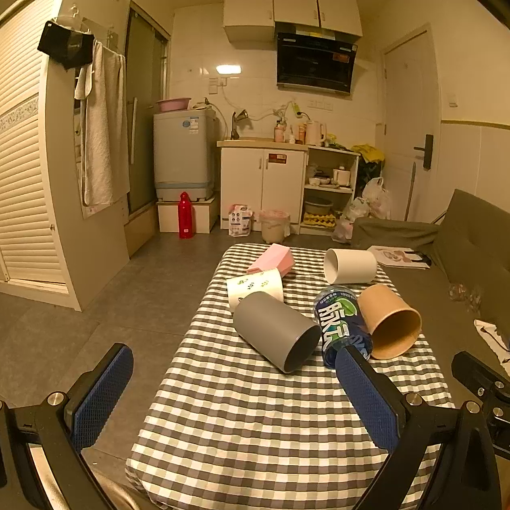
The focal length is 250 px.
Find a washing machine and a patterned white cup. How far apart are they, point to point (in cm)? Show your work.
Washing machine: pixel (182, 153), depth ~ 180.9 cm
Patterned white cup: pixel (254, 288), depth ~ 35.8 cm
Difference in the image plane ~ 110.5 cm
Depth difference = 180.9 - 35.8 = 145.1 cm
Total distance = sqrt(difference in the image plane**2 + depth difference**2) = sqrt(110.5**2 + 145.1**2) = 182.4 cm
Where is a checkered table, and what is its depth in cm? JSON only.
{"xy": [242, 423], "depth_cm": 22.6}
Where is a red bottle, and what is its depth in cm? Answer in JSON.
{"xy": [184, 215], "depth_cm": 196.4}
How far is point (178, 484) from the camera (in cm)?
16.1
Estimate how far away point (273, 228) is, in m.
1.889
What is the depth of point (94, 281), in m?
1.255
